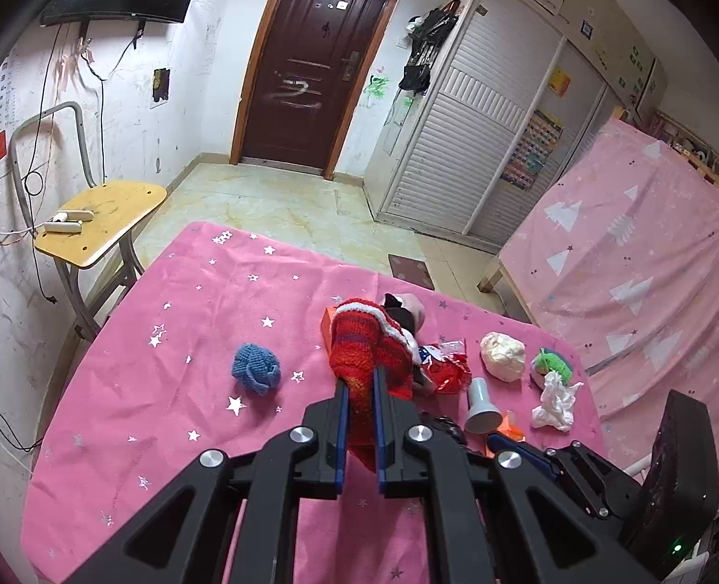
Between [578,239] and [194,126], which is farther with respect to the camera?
[194,126]

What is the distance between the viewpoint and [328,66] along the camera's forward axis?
5.677 ft

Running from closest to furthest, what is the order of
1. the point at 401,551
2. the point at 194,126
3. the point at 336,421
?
the point at 336,421, the point at 401,551, the point at 194,126

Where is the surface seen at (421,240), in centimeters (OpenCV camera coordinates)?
(45.8, -38.1, 209.4)

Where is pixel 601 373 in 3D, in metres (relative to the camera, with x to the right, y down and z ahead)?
(1.134, 0.361, 0.961)

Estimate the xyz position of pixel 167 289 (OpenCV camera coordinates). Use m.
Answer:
(-0.174, -0.005, 0.222)

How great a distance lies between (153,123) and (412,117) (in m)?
1.540

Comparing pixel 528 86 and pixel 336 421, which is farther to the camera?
pixel 528 86

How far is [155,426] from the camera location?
14.1 centimetres

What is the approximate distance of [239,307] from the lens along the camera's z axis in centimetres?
23.6

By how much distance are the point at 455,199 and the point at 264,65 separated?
71.33 inches

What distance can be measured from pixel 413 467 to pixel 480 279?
210.4 centimetres

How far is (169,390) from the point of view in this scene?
6.43 inches

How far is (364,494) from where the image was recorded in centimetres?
15.9

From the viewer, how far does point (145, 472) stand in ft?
0.381

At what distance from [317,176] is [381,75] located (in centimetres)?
103.6

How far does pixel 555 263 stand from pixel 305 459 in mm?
1655

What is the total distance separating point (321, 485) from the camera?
60 millimetres

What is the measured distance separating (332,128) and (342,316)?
7.903ft

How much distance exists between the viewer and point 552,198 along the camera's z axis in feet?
4.505

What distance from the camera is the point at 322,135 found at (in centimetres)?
214.2

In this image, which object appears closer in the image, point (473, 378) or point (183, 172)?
point (473, 378)

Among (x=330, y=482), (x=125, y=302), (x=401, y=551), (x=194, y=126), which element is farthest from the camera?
(x=194, y=126)
